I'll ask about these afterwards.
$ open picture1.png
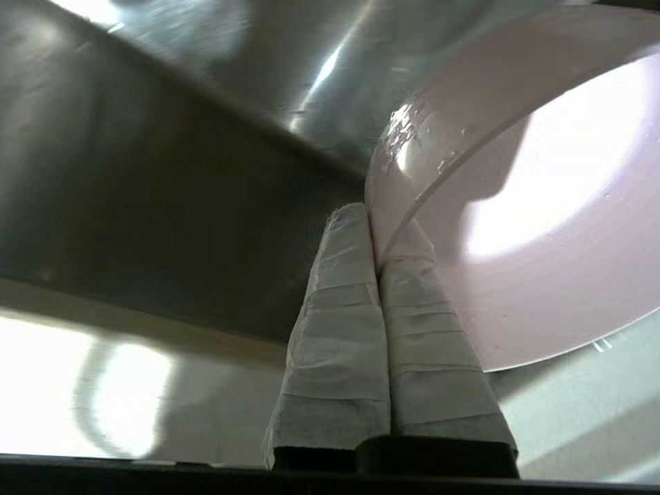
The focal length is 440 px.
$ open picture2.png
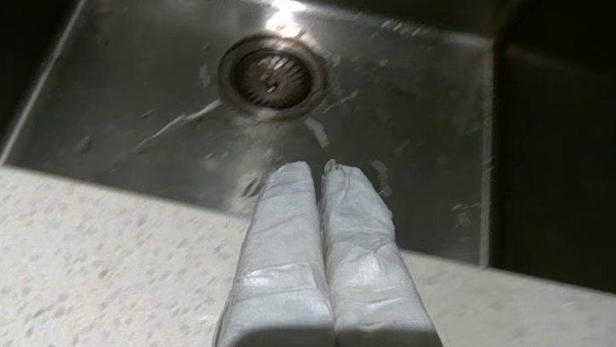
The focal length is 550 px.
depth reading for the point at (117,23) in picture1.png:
278mm
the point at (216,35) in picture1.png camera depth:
303mm
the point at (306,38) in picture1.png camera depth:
321mm
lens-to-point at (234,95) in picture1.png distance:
328mm
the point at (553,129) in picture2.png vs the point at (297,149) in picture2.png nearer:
the point at (553,129) in picture2.png
